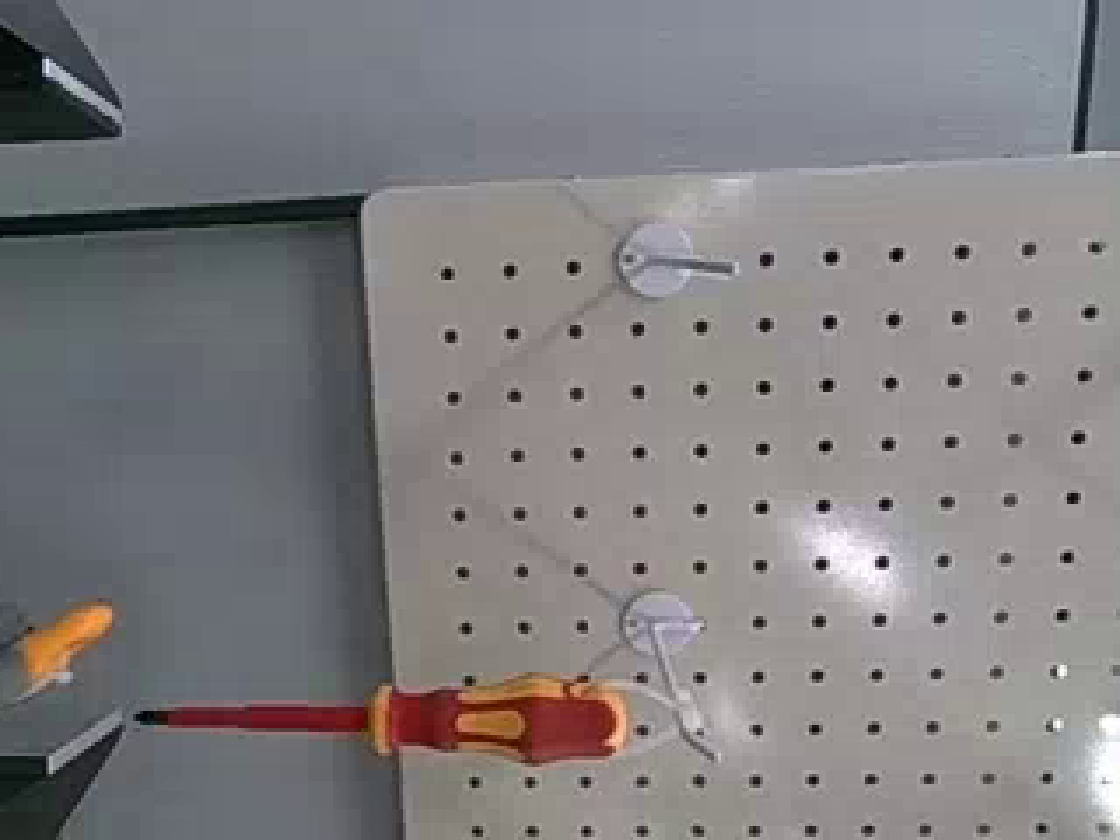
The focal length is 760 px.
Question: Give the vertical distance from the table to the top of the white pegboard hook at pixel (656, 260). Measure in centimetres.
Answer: 4.5 cm

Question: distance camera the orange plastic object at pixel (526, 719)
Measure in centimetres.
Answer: 28.9 cm

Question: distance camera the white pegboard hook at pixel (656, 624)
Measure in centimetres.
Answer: 37.0 cm

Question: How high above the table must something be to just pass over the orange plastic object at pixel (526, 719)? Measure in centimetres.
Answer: 12.5 cm

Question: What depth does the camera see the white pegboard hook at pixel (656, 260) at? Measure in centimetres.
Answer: 34.1 cm

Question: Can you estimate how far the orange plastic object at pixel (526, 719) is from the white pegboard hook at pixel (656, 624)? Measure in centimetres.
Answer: 10.6 cm

